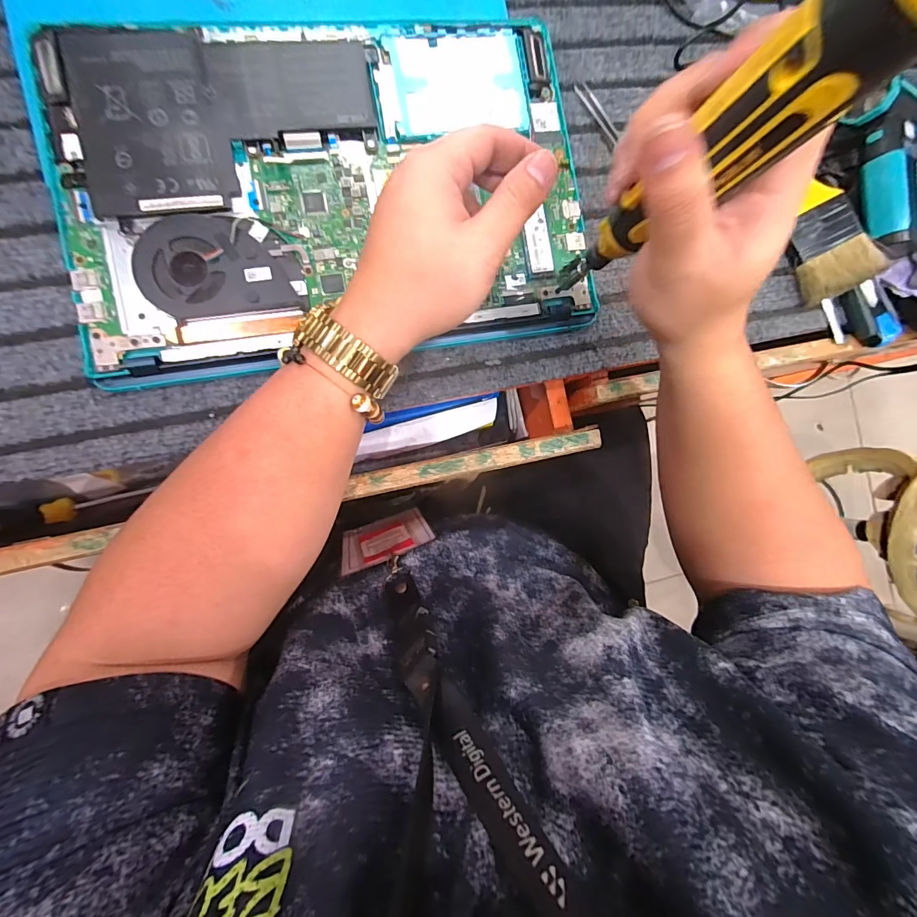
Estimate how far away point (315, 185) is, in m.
0.29
